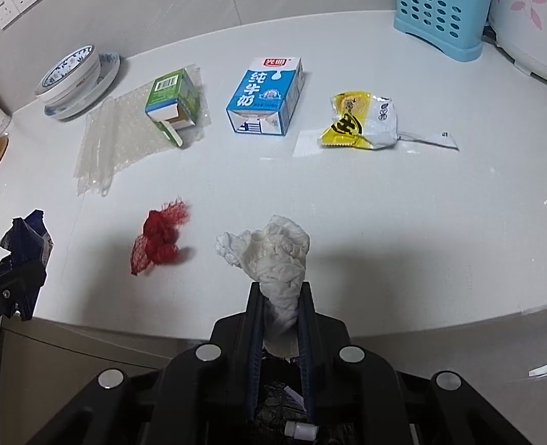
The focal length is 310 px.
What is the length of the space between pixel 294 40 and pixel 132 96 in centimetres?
28.4

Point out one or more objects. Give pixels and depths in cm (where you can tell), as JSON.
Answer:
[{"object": "blue utensil caddy", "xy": [444, 14], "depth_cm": 33.5}, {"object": "small white cap", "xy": [301, 431], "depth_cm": 54.6}, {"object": "red net scrap", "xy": [159, 237]}, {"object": "yellow snack packet", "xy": [359, 122], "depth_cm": 33.0}, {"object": "blue milk carton", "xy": [265, 96], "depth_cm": 33.1}, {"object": "green carton", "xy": [172, 100], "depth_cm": 34.7}]

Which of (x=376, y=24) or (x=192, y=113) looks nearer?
(x=192, y=113)

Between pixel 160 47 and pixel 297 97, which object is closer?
pixel 297 97

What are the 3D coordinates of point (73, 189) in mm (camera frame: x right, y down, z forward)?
(-296, -47, 396)

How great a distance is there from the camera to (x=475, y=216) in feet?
0.85

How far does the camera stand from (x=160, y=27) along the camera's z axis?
0.51 meters

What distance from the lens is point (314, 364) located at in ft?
0.24

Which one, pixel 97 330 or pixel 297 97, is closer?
pixel 97 330

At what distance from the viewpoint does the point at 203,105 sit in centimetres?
41.3

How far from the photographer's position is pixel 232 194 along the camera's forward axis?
1.070ft

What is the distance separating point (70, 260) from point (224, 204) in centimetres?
21.5

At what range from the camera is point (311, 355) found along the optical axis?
0.08 m

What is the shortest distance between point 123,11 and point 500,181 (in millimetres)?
687

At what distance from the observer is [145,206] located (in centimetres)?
34.5

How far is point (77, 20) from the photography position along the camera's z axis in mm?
464

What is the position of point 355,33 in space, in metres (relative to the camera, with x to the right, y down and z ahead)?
(0.135, -0.312, 0.441)

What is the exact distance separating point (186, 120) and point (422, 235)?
303 mm
